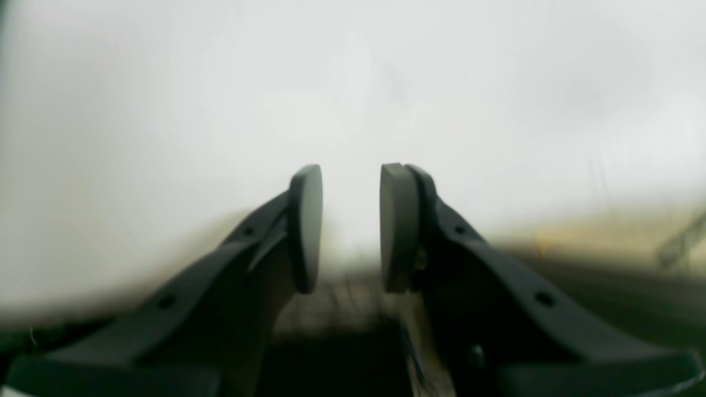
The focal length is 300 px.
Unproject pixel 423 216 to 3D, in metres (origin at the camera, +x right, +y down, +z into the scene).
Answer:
(0.020, 0.005, 0.091)

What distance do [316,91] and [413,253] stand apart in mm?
107

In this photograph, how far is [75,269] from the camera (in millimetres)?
166

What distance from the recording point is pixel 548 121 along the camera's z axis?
0.150 metres

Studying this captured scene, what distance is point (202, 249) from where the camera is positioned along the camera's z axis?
0.157 m

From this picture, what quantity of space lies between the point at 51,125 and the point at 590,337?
0.262 meters

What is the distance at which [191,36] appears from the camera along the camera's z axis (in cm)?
16.7

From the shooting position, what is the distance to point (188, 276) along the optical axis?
68 millimetres

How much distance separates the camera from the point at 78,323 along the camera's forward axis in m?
0.165

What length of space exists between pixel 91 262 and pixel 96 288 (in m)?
0.015

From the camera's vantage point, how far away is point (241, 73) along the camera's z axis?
6.38 inches

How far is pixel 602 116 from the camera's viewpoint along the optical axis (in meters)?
0.149

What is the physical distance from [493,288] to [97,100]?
8.75 inches

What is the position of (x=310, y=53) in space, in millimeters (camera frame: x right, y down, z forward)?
(-26, -80, 160)

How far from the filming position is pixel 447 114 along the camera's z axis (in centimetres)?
15.1

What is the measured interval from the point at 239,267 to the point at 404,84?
12.4 cm

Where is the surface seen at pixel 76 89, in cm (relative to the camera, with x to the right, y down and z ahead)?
(-16.6, -6.6, 17.3)

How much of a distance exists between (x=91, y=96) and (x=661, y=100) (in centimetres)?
30.9
